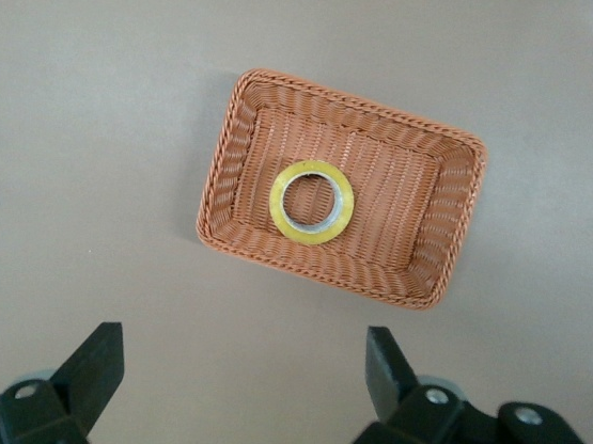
Question: Hey, quick one: is the tape or the brown basket located at (414, 169) the smaller object in real life?
Answer: tape

Question: The location of the tape located at (324, 231): how do I move the brown basket located at (414, 169) there, using the camera's left/right, up/down and forward/back? (in cm) Positive means right and down and forward.
Answer: [-13.3, 8.7, -2.4]

